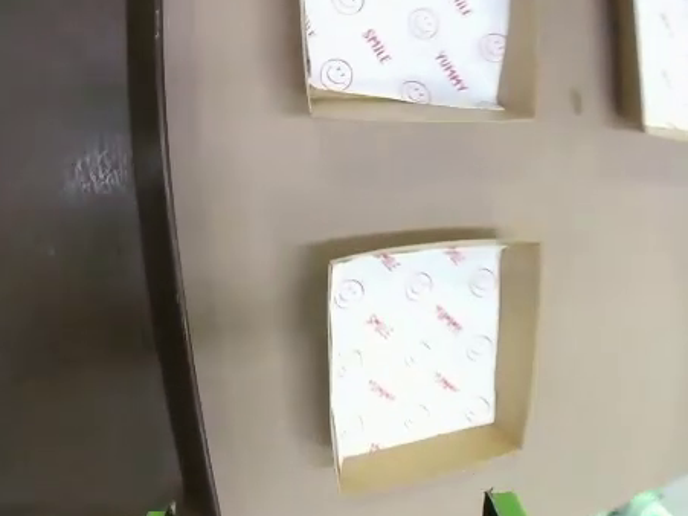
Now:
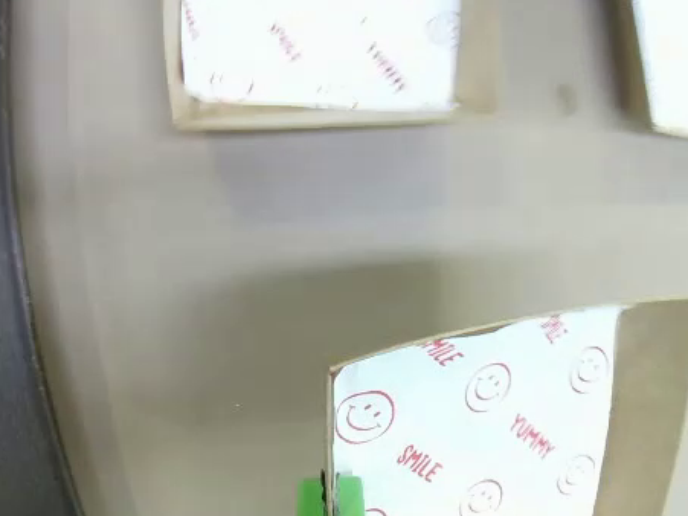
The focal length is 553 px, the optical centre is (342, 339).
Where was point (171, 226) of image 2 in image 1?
[282, 189]
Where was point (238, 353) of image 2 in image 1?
[328, 291]
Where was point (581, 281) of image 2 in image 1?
[578, 243]
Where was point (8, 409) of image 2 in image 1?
[131, 340]
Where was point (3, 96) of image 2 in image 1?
[140, 70]
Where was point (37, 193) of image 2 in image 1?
[168, 155]
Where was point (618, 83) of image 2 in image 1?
[616, 89]
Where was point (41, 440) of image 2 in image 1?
[160, 366]
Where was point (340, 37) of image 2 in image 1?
[419, 46]
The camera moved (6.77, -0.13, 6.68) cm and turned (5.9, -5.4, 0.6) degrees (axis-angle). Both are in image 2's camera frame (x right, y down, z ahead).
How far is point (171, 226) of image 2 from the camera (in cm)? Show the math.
Match in image 1: (282, 189)
Lens distortion: too large to triangulate
Depth: about 22.5 cm
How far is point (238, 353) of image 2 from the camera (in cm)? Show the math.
Match in image 1: (328, 291)
Lens distortion: small
Corrected for the turn = (328, 291) rotated by (-5.9, 5.4, -0.6) degrees = (380, 348)
Parallax in x = 380 - 238 = 142 px
Pixels from centre = 380 - 342 = 38 px
Depth = (focal length * move right - pixels from centre * move ahead) / parallax = (553 * 6.77 - 38 * 6.68) / 142 = (3743.81 - 253.84) / 142 = 3489.97 / 142 = 24.6 cm
